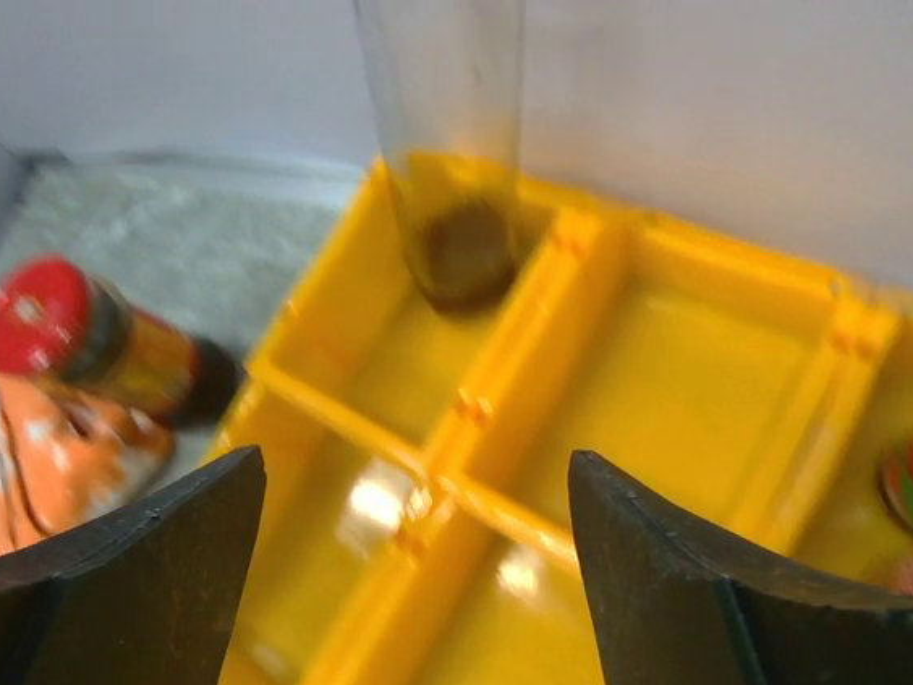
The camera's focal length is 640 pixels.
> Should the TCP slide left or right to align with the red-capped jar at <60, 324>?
That's left.
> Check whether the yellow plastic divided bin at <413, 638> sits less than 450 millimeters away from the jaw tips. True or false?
True
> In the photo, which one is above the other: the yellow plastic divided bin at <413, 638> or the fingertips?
In the photo, the fingertips are above the yellow plastic divided bin at <413, 638>.
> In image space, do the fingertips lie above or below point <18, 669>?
In the photo, the fingertips are above point <18, 669>.
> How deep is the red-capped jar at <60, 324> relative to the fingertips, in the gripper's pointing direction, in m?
That'd be 0.138 meters.
